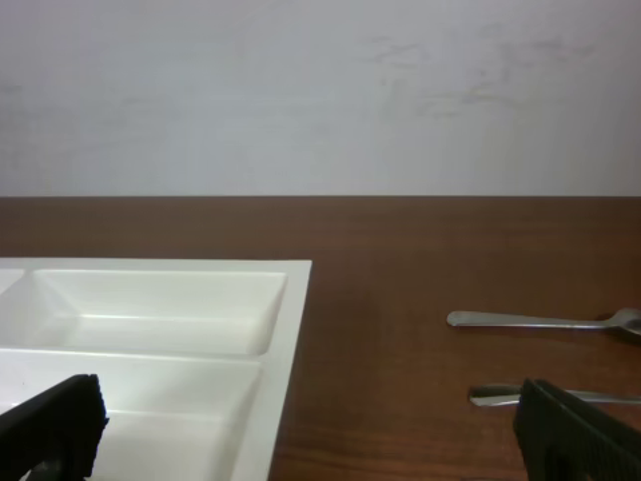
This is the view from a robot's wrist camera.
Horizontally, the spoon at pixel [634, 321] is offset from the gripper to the right.
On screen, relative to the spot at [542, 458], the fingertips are higher.
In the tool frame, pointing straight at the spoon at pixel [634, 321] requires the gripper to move down.
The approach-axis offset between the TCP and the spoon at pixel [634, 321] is 20.9 centimetres.
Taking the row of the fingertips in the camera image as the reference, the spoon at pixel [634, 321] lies above it.
